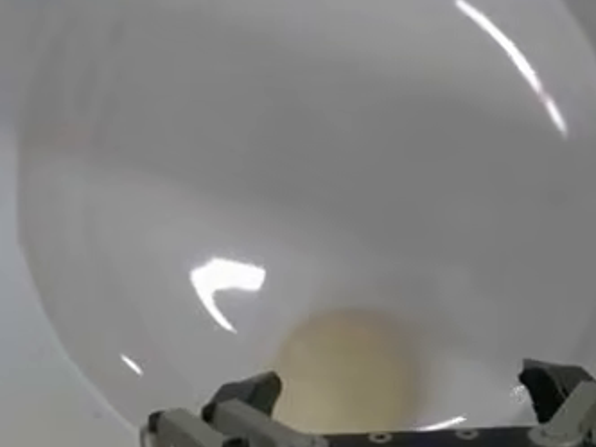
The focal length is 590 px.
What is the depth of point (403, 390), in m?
0.326
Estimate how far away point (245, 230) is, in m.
0.321
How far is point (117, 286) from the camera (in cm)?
31.5
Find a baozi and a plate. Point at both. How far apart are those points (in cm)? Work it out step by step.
Baozi: pixel (352, 365), depth ≈ 32.1 cm
Plate: pixel (315, 135), depth ≈ 32.1 cm
Gap across the image ≈ 12.6 cm
Depth gap = 32.1 − 32.1 = 0.0 cm
Distance = √(gap across the image² + depth gap²) = √(12.6² + 0.0²) = 12.6 cm
